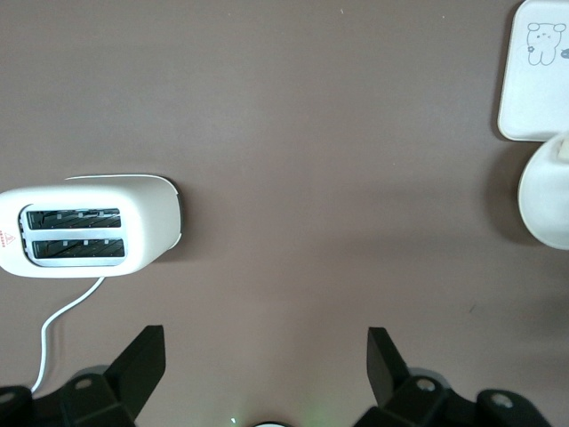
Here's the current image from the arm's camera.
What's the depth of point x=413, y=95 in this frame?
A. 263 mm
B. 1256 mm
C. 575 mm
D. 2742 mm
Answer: C
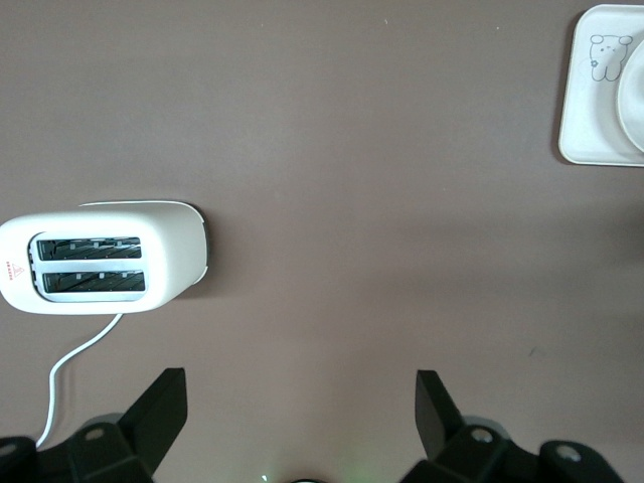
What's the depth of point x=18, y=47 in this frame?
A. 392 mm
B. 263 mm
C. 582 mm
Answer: C
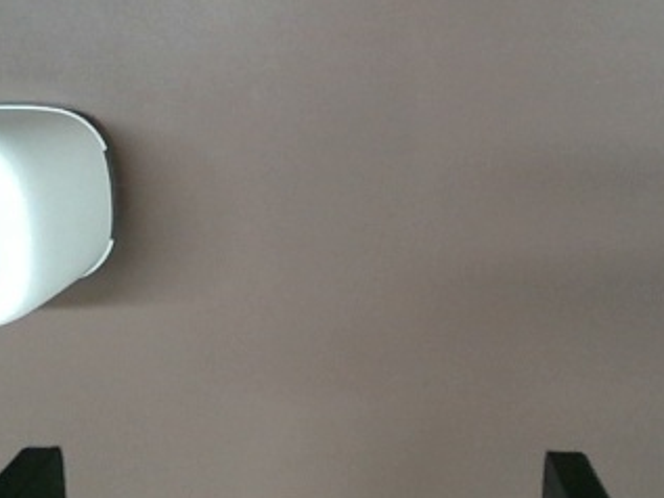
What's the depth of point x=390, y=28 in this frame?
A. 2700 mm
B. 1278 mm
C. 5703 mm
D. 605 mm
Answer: D
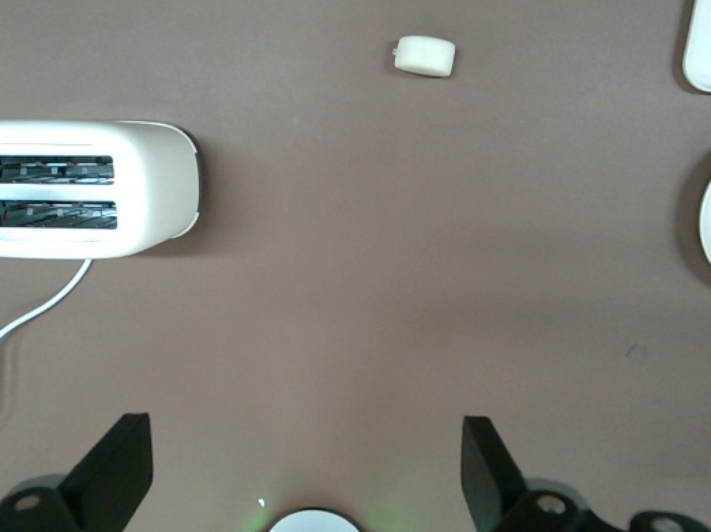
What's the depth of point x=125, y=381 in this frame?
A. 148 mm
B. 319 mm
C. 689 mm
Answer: C
